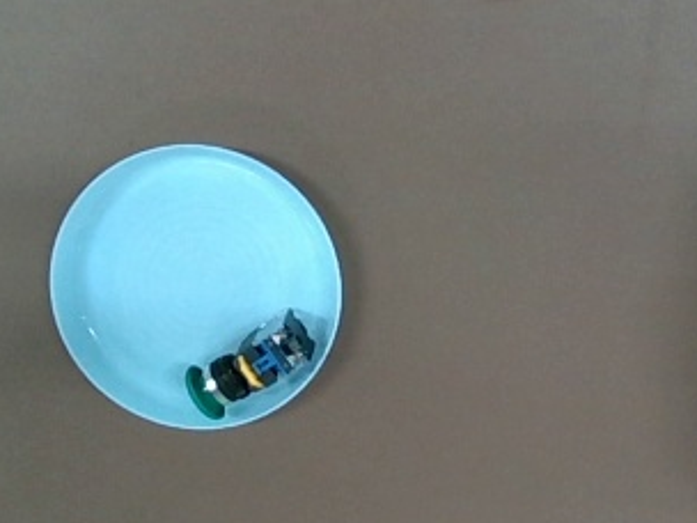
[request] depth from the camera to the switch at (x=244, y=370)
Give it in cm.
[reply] 55.5 centimetres
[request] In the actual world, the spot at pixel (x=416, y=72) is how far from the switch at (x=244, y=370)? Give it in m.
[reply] 0.212 metres
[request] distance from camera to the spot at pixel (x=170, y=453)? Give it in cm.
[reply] 61.5 centimetres
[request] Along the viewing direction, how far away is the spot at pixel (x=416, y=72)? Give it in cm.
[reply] 54.6 centimetres
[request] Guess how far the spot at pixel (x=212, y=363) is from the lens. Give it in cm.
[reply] 57.2 centimetres
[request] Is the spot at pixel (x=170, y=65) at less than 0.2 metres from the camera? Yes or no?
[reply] no
